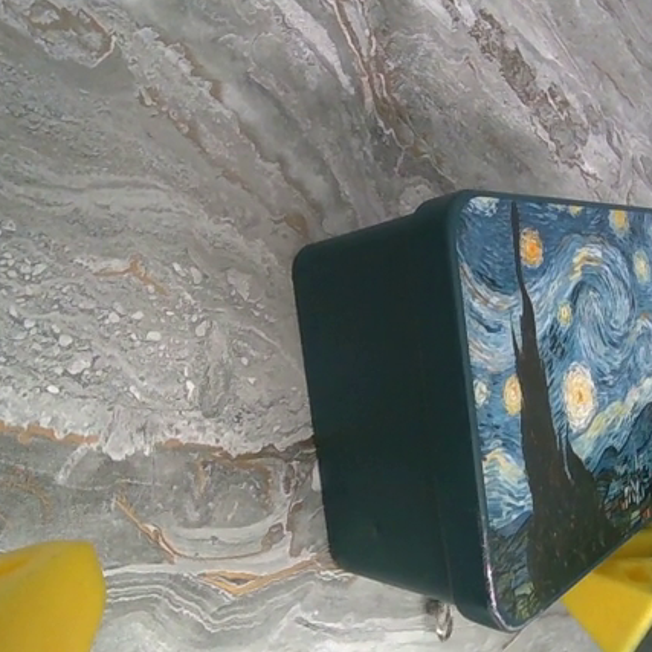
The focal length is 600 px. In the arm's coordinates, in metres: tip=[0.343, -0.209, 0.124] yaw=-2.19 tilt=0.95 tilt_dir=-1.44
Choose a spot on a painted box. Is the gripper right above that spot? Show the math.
Painted box: pixel (497, 338)
Spot straight below the gripper: (124, 512)
Offset right in the image ≈ 0.073 m
Offset up in the image ≈ 0.049 m
Image right, in the arm's axes = (cos(yaw), sin(yaw)) = (cos(-2.19), sin(-2.19)) = (-0.580, -0.814)
Image up, in the arm's axes = (-sin(yaw), cos(yaw)) = (0.814, -0.580)
Move = offset right · image right + offset up · image up = 0.073 · (-0.580, -0.814) + 0.049 · (0.814, -0.580) = (-0.002, -0.088) m
Goal = tip + move = (0.343, -0.209) + (-0.002, -0.088) = (0.341, -0.297) m
Length of the move = √((-0.002)² + (-0.088)²) = 0.088 m
Lined up (within 0.02 m)? 0.088 ≥ 0.02, so no
